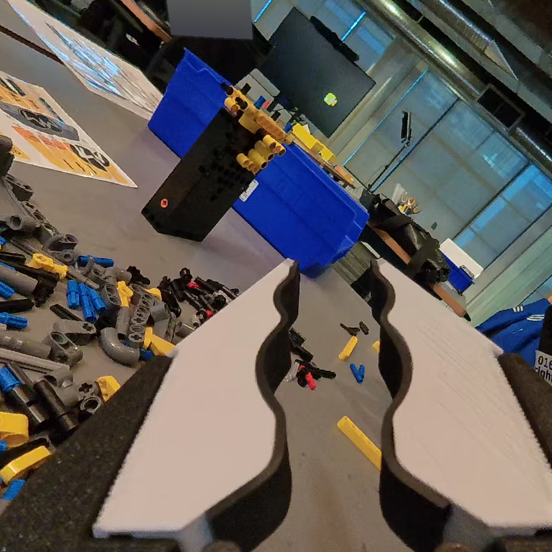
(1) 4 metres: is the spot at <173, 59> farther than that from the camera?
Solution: No
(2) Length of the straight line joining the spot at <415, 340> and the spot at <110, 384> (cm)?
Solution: 14.3 centimetres
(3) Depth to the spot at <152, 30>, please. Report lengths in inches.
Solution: 85.3 inches
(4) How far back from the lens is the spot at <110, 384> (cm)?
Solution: 19.5 centimetres
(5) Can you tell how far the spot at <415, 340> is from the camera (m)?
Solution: 0.095 metres
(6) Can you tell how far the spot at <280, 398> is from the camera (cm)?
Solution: 29.6 centimetres
